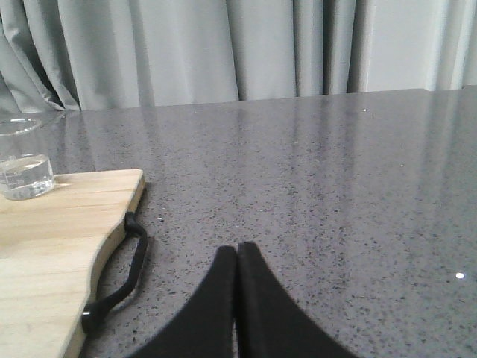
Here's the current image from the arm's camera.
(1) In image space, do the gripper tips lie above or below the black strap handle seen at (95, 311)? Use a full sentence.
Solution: In the shot, the gripper tips are above the black strap handle seen at (95, 311).
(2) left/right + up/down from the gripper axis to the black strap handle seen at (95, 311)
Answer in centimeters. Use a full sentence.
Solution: It's 7.9 cm to the left and 7.1 cm down in the gripper's frame.
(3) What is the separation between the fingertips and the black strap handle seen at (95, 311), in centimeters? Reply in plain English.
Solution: Straight-line range from the fingertips to the black strap handle seen at (95, 311): 12.3 cm.
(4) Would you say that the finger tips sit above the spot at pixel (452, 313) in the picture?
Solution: Yes.
